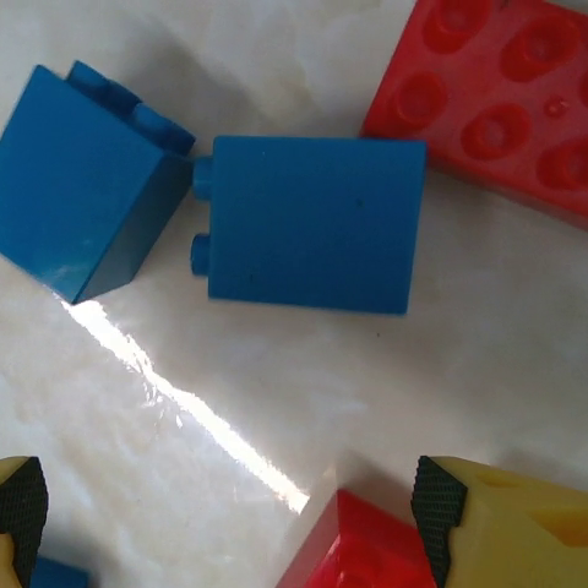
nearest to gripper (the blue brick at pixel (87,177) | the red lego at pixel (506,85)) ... the blue brick
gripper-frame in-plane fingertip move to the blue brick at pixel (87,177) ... left: 2.8 cm / up: 5.3 cm
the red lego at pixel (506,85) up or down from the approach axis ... up
